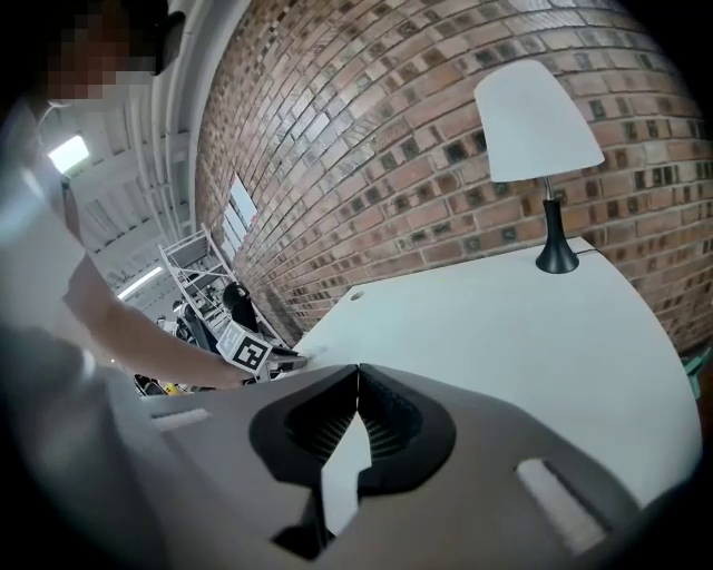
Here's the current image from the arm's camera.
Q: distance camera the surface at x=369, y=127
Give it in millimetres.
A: 374 millimetres
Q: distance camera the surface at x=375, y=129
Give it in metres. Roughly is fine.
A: 0.37 metres
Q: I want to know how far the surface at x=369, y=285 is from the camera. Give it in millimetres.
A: 673 millimetres
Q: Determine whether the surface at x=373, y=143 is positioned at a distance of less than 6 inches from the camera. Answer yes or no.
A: No
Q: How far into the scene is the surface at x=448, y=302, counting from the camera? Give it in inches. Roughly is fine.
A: 14 inches
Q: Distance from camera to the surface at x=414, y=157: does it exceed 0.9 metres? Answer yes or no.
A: No
